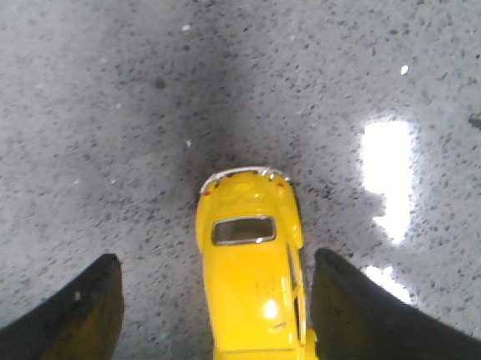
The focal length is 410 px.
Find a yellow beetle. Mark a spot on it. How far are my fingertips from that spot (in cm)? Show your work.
Where the fingertips would meet: at (212, 301), depth ≈ 11.6 cm
Yellow beetle: at (249, 229), depth ≈ 16.2 cm
Ahead = object depth - fingertip depth = 16.2 - 11.6 = 4.6 cm
Right of the fingertips ≈ 1.4 cm
Down from the fingertips ≈ -1.5 cm
Straight-line distance = √(ahead² + right² + down²) = √(4.6² + 1.4² + (-1.5)²) = 5.0 cm
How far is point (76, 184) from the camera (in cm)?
20.2
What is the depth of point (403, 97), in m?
0.171
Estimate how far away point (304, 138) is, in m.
0.180
